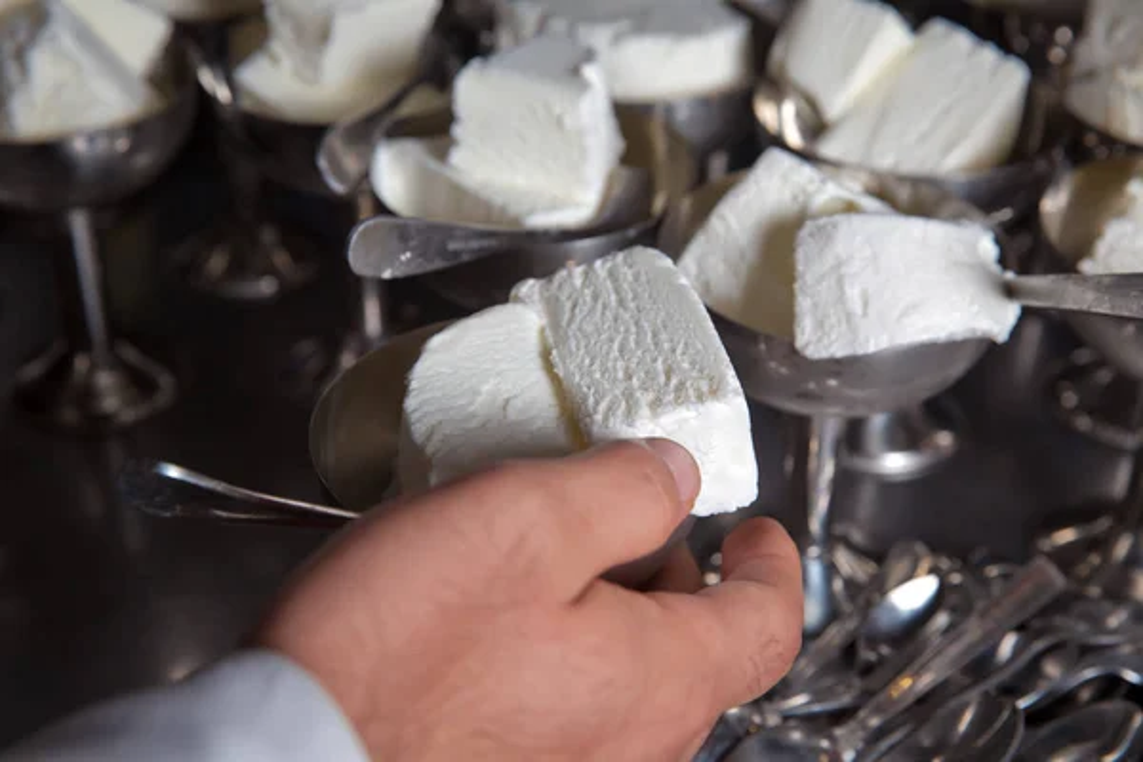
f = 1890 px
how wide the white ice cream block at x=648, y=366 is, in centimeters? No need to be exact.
4
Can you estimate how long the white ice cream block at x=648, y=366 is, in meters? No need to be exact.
0.07
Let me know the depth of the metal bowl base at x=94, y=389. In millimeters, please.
706
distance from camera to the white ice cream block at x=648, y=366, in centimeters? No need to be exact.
44
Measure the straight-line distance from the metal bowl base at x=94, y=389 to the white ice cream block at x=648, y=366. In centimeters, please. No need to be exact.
33
